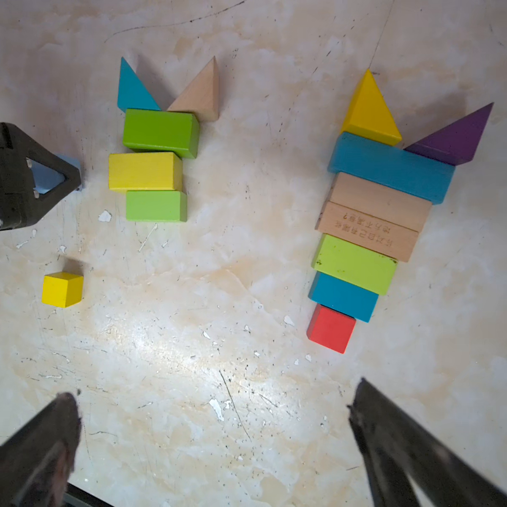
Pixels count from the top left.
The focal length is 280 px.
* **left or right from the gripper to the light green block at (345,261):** right
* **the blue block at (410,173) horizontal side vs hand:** right
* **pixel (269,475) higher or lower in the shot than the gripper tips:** lower
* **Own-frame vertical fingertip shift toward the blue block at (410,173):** up
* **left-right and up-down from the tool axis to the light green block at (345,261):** right by 10.6 cm, down by 2.9 cm
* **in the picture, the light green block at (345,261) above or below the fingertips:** above
